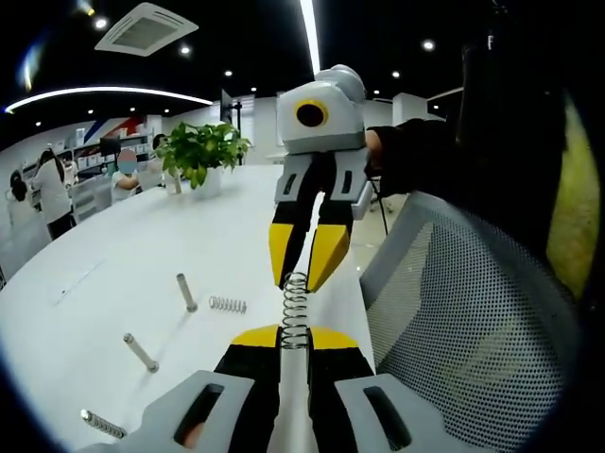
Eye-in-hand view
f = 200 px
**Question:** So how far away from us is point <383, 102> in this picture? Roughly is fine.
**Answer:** 4.2 m

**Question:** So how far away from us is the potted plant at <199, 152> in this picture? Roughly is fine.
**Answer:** 0.6 m

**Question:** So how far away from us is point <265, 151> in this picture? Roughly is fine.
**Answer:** 5.2 m

